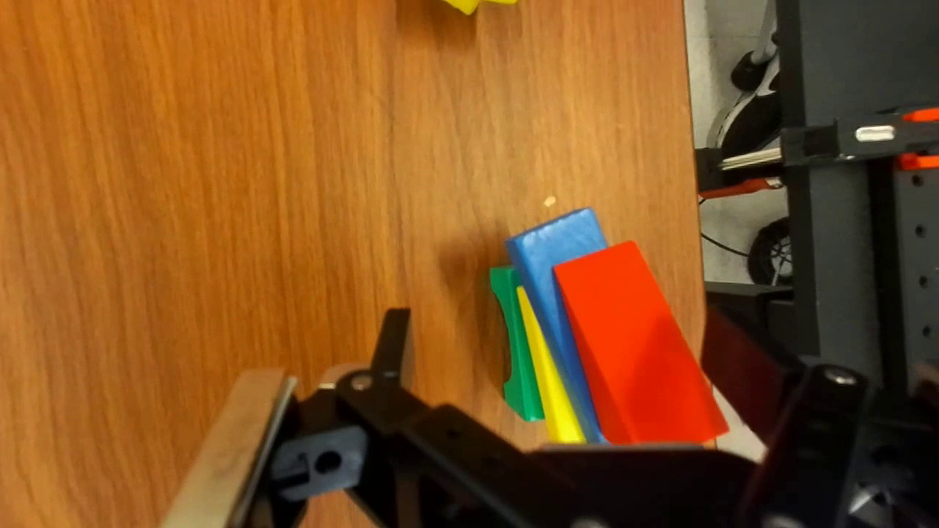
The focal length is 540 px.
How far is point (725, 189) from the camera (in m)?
0.343
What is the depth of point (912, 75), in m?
0.284
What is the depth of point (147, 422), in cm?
21.2
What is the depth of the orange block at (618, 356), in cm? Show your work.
Real size ≈ 3.2 cm
Edges: (584, 369), (681, 335)
Apparent size = √((681 - 584)² + (369 - 335)²) = 103 px
Distance from the camera = focal length × real size / apparent size = 540 × 3.2 / 103 = 16.8 cm
